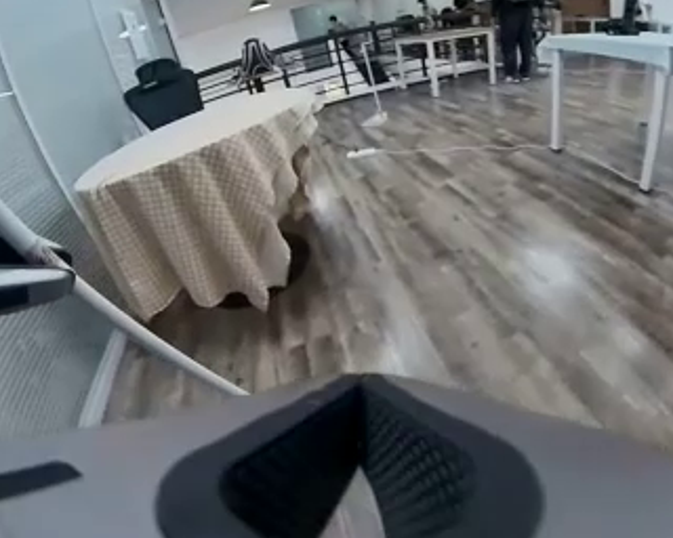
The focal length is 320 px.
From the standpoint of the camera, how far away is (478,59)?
4.216m

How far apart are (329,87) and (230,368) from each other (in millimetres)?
4345

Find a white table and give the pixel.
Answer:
(646, 55)

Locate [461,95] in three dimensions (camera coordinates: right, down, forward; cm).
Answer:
(145.5, -200.5, 317.2)

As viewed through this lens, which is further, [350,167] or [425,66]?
[425,66]

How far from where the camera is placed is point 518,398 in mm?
790

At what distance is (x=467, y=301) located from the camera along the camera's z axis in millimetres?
1095

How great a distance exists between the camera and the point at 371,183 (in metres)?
2.001

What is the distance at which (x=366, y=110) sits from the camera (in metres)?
3.520

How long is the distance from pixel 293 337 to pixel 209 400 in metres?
0.377

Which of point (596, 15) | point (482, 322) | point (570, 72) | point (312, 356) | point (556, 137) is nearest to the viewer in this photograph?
point (482, 322)

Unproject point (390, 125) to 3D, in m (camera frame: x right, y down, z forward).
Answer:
(0.514, -1.397, 2.847)

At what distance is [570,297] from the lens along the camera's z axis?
0.950 m

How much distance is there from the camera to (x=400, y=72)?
12.604ft

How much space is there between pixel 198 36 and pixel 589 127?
584.9 centimetres

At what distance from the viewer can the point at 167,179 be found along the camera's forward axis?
80.0 cm

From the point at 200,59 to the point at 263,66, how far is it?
2877mm

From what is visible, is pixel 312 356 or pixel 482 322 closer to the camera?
pixel 482 322
